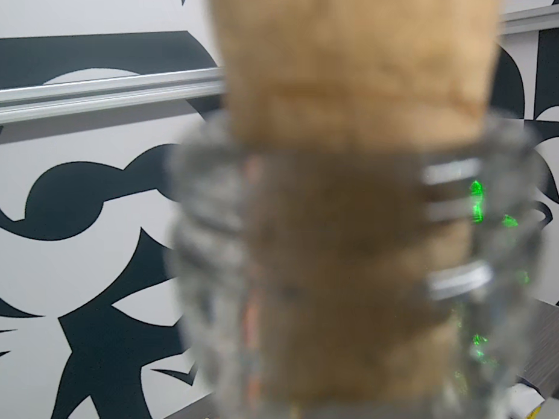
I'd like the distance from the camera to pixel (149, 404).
~60.1 cm.

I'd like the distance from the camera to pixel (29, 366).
~53.2 cm.

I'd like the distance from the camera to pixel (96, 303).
~55.6 cm.

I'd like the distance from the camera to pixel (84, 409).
~56.4 cm.

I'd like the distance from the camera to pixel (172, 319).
~60.2 cm.

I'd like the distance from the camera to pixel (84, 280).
~54.7 cm.

